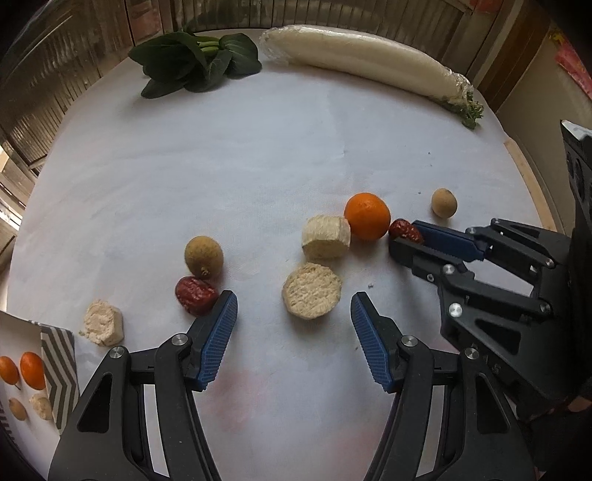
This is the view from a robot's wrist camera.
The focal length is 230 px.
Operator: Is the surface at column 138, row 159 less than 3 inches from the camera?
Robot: Nope
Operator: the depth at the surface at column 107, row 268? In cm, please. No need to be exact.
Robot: That's 12 centimetres.
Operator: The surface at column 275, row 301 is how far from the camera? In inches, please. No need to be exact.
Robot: Roughly 5 inches from the viewpoint.
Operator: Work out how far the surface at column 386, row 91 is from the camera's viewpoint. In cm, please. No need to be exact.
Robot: Close to 23 centimetres.
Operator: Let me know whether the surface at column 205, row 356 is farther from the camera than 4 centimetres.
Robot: Yep
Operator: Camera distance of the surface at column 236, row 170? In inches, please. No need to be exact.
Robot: Around 6 inches.
